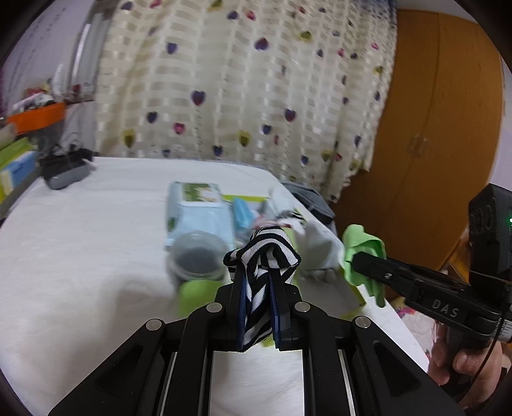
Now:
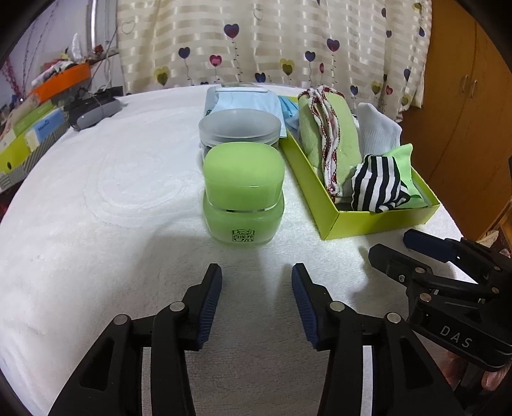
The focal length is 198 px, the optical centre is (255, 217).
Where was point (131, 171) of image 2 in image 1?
[109, 267]
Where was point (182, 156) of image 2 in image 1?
[151, 259]
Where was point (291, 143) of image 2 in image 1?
hidden
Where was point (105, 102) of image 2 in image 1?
[76, 165]
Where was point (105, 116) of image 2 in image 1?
[74, 180]
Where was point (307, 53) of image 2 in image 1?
[264, 126]
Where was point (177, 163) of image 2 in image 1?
[147, 265]
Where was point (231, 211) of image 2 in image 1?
hidden
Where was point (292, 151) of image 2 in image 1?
hidden
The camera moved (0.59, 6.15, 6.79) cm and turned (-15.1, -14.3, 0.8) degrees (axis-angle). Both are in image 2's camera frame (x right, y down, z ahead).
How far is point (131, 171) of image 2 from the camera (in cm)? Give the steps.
Same point in image 1: (109, 267)
Lens distortion: too large to triangulate
Depth ≈ 19.4 cm
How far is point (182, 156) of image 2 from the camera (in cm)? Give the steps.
Same point in image 1: (151, 259)
Lens distortion: too large to triangulate
Depth ≈ 21.4 cm
